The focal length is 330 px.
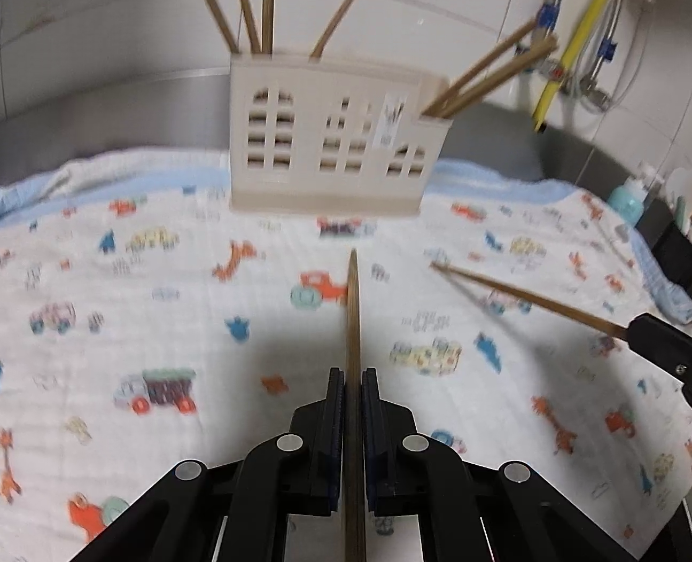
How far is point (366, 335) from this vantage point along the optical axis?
0.22 meters

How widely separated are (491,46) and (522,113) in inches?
4.95

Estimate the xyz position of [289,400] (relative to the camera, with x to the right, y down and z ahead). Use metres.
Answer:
(-0.032, 0.068, 0.177)

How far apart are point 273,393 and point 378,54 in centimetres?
38.2

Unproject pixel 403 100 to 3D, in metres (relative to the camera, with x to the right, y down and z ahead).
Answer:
(0.045, -0.145, 0.233)

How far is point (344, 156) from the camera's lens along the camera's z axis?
0.27 metres

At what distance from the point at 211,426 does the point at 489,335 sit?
20.4cm

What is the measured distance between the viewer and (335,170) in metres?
0.28

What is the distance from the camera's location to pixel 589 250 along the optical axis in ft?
1.22

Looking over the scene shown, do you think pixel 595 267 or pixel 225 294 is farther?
pixel 595 267

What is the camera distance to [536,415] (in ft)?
0.62

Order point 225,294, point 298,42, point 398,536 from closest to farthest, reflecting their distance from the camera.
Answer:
1. point 398,536
2. point 225,294
3. point 298,42

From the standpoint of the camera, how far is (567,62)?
341 millimetres

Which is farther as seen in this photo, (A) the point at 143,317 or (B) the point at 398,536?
(A) the point at 143,317

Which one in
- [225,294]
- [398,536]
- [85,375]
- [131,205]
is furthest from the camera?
[131,205]

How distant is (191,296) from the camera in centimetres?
21.5

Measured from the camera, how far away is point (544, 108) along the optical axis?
40.8 cm

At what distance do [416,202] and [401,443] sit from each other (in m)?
0.28

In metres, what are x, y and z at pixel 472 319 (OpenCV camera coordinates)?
(0.099, 0.029, 0.243)

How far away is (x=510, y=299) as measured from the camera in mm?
269

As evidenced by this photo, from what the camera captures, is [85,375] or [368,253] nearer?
[85,375]

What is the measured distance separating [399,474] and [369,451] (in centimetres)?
1.1

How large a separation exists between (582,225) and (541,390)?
368 millimetres
